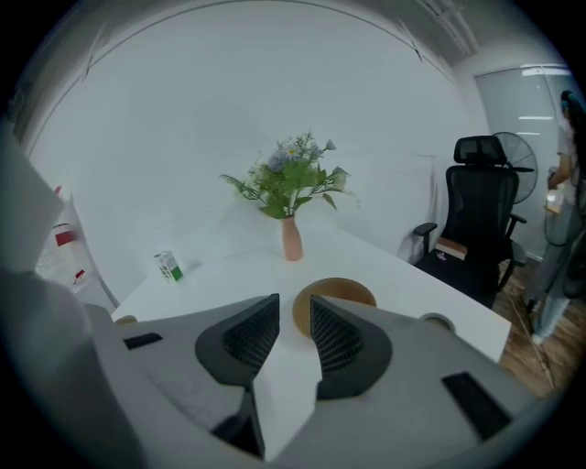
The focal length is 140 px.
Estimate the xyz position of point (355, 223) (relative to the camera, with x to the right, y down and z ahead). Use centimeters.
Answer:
(28.1, -3.1, 61.6)

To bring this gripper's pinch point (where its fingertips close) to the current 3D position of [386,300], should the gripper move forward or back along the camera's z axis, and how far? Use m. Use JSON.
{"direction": "forward", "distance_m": 0.101}

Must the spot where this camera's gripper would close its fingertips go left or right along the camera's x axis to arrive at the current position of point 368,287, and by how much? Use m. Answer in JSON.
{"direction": "right", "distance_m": 0.156}

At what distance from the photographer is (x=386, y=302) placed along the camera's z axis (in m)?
0.20

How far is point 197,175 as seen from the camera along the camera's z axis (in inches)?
15.83

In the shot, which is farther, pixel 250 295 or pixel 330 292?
pixel 250 295

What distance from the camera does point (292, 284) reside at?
31.0cm

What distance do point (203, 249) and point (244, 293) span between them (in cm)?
30.1

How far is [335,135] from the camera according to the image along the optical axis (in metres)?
0.48

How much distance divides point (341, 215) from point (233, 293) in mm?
496

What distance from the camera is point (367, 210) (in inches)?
24.19

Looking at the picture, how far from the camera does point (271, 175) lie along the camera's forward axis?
29.8 centimetres

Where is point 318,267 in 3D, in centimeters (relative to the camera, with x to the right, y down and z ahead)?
(5.9, 9.7, 35.2)

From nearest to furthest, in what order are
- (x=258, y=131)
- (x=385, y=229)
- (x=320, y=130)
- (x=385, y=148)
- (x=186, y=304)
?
1. (x=186, y=304)
2. (x=258, y=131)
3. (x=320, y=130)
4. (x=385, y=148)
5. (x=385, y=229)

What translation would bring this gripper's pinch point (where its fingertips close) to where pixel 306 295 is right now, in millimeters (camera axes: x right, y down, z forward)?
(24, 50, 102)

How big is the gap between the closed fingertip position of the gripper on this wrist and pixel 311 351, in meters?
0.13

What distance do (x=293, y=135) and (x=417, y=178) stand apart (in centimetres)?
80.2

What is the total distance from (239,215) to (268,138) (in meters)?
0.29

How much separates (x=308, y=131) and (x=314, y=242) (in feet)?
1.38

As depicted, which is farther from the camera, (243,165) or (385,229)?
(385,229)

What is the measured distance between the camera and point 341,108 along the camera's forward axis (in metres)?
0.46

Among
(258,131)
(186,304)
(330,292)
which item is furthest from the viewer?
(258,131)

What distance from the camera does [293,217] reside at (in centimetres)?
38.0

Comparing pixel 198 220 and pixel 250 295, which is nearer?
pixel 250 295

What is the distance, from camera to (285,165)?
263 mm

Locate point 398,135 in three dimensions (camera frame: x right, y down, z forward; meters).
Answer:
(0.557, -0.517, 0.555)

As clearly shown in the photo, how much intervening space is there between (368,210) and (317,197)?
27.9cm
